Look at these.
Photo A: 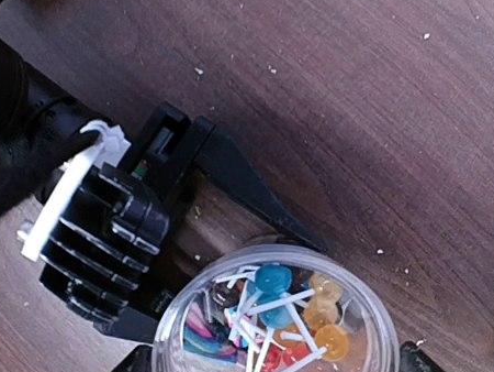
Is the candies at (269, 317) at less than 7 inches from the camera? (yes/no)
yes
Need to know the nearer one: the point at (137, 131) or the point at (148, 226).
The point at (148, 226) is in front.
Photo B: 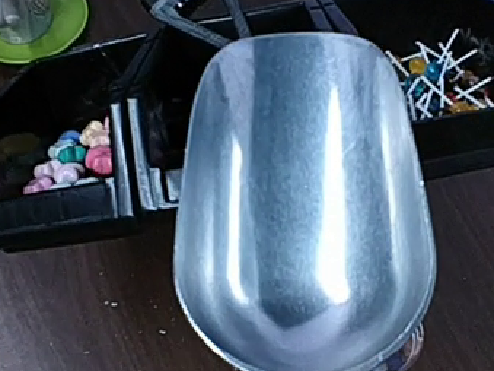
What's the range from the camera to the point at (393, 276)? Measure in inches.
I'd estimate 4.1 inches.
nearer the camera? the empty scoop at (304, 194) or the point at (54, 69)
Looks like the empty scoop at (304, 194).
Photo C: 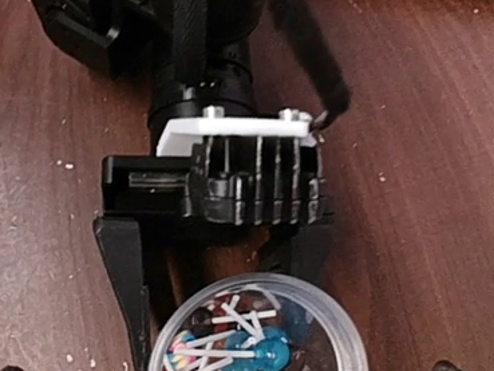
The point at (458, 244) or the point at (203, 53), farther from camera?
The point at (458, 244) is more distant.
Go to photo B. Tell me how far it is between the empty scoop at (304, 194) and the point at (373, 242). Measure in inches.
0.8 inches or so.
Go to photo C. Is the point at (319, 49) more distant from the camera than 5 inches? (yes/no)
no
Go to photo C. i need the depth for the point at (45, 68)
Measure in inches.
11.4 inches, roughly.
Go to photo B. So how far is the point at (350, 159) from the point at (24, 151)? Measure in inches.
I get 11.6 inches.
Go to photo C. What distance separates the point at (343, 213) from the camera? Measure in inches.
I'd estimate 10.9 inches.
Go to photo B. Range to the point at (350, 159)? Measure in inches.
Its depth is about 4.9 inches.
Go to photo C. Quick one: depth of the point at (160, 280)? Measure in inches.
It's about 9.8 inches away.
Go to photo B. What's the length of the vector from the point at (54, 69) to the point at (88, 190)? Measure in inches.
They're about 6.3 inches apart.
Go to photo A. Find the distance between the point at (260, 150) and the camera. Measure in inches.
Somewhere near 8.8 inches.
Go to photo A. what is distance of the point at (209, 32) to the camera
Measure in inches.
9.3 inches, roughly.
